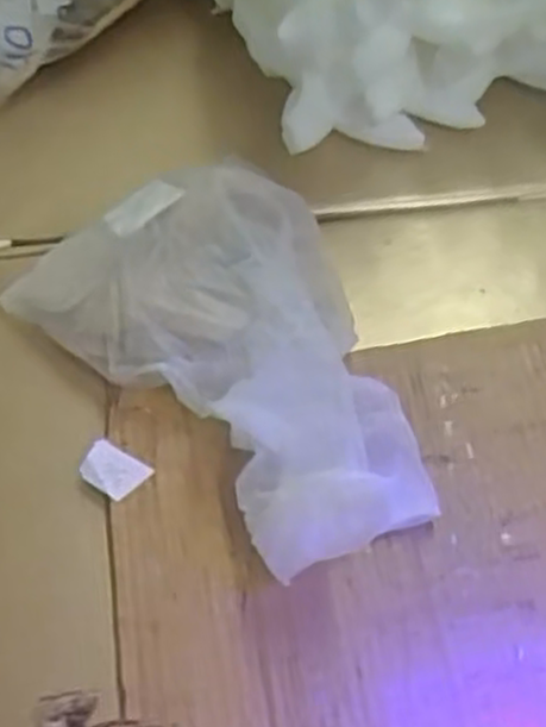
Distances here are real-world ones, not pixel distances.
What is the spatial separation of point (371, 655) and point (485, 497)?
0.091 m

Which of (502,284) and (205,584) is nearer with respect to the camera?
(205,584)

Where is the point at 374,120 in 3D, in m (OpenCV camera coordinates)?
(0.059, -0.140, 0.528)

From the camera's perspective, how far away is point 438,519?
421 millimetres

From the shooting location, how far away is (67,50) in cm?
56.7

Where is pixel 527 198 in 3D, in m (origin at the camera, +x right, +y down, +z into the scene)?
(0.151, -0.098, 0.538)

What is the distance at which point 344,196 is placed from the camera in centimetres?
53.9

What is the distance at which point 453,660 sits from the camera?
391 mm

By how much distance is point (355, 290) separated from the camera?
49.5cm

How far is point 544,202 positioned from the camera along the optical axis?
53.6 centimetres

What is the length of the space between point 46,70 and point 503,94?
0.283 metres

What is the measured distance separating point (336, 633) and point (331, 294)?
0.172 metres

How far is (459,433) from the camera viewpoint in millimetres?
445

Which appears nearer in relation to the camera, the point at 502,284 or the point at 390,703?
the point at 390,703

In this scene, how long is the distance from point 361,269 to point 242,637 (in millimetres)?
210

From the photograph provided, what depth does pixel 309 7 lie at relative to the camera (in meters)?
0.480

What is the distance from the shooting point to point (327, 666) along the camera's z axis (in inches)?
15.21

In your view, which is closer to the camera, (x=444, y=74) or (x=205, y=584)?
(x=205, y=584)

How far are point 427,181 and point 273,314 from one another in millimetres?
173

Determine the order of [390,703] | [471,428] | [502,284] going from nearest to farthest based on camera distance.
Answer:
[390,703]
[471,428]
[502,284]

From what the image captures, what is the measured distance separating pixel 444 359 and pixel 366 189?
131 mm

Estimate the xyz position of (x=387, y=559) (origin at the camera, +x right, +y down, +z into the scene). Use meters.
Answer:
(0.051, 0.087, 0.413)

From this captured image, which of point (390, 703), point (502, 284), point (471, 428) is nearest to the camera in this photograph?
point (390, 703)
